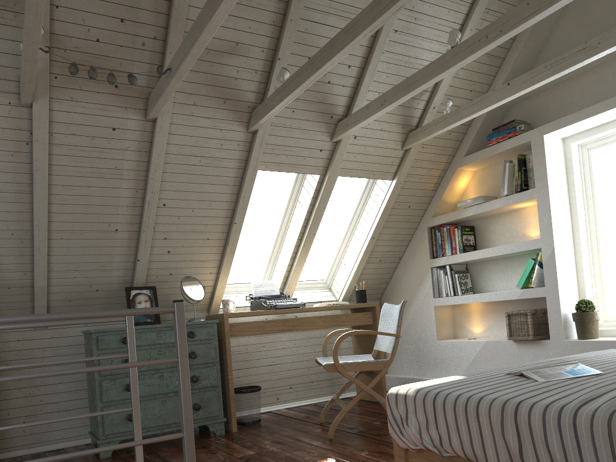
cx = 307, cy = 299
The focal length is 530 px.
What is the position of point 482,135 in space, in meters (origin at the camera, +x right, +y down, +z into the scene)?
(1.29, -1.22, 3.92)

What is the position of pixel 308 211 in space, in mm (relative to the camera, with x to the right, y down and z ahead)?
(2, -639, 3830)

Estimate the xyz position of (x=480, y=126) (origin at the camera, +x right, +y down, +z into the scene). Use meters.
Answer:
(1.26, -1.26, 3.85)

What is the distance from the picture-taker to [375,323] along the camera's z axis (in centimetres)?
425

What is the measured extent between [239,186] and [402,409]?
2.09 metres

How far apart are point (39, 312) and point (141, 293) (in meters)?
0.65

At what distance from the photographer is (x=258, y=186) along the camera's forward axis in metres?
3.82

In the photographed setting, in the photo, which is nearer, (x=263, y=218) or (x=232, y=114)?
(x=232, y=114)

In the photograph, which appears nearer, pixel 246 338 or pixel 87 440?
pixel 87 440

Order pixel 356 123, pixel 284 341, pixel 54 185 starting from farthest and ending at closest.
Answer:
1. pixel 284 341
2. pixel 356 123
3. pixel 54 185

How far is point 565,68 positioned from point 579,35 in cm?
95

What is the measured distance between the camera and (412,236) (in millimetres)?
4515

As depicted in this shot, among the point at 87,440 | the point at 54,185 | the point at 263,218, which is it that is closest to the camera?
the point at 54,185

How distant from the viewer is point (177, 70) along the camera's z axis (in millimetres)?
2359

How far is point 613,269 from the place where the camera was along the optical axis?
3425 mm

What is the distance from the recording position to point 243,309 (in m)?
4.24

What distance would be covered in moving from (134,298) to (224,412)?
0.99 m

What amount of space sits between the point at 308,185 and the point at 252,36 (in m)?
1.17

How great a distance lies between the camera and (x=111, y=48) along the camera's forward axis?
8.46ft

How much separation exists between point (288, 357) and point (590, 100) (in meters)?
2.82

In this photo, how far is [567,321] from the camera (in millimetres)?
3394

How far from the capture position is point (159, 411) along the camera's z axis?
10.8 ft

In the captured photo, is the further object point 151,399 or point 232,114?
point 151,399
